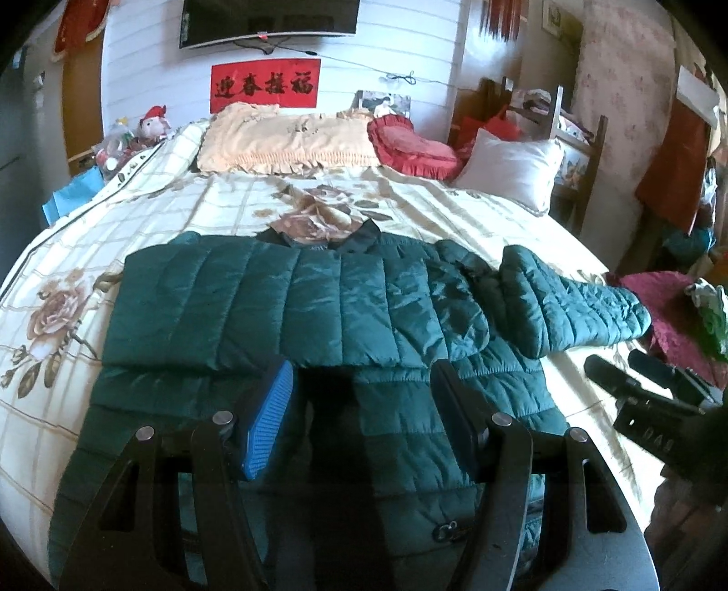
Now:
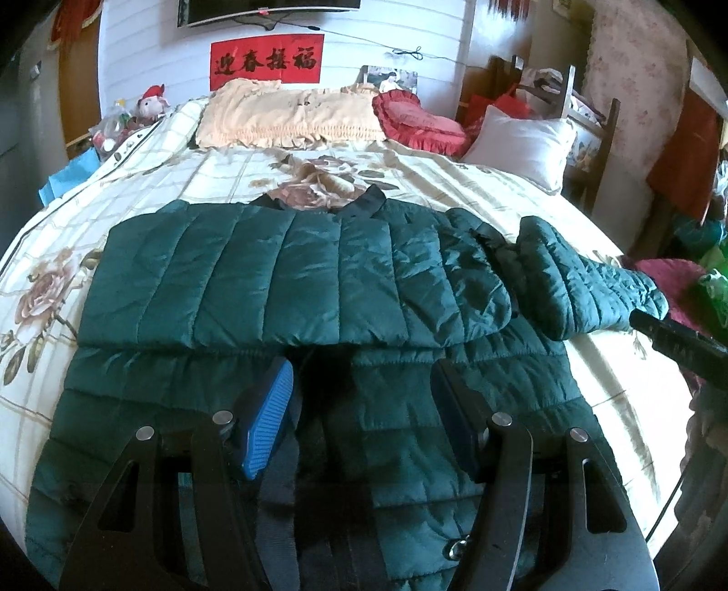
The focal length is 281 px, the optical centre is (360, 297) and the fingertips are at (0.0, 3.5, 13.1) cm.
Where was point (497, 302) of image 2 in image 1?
[476, 328]
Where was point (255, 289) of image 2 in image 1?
[270, 320]
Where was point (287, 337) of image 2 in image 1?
[300, 361]
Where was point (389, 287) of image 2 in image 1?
[383, 317]
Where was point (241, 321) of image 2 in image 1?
[259, 347]
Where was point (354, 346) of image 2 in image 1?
[355, 367]
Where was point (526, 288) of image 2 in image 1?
[505, 313]
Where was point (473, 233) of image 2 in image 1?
[458, 265]
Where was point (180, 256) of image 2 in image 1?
[201, 288]
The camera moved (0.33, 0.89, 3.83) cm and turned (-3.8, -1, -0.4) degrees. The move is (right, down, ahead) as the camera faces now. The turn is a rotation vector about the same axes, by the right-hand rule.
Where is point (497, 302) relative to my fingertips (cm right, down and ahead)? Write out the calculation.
Match in image 1: (476, 328)
Lens distortion: too large to triangulate
Depth by eye: about 20.7 cm
Right of the camera: about 11.0 cm
Down from the camera: about 0.4 cm
Offset = (right, down, depth) - fingertips = (11.0, 0.4, 20.7) - (0.0, 3.5, 13.1) = (11.0, -3.1, 7.6) cm
Between the fingers? no
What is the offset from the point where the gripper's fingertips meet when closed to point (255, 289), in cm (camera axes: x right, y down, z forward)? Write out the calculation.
Match in image 1: (270, 320)
Lens distortion: too large to triangulate
Depth by eye: about 18.2 cm
Right of the camera: about -7.2 cm
Down from the camera: about -0.5 cm
Offset = (right, down, depth) - fingertips = (-7.2, -0.5, 18.2) - (0.0, 3.5, 13.1) = (-7.2, -4.0, 5.1) cm
Between the fingers? no
